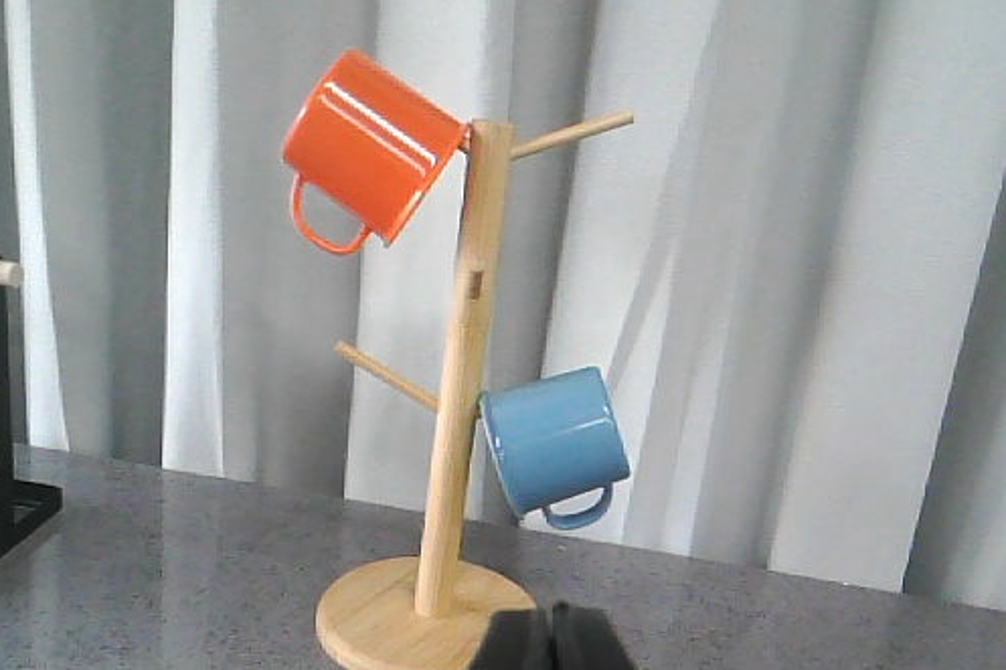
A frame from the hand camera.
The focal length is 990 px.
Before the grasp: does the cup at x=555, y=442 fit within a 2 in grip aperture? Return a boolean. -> False
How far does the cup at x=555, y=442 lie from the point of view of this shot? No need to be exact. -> 52 cm.
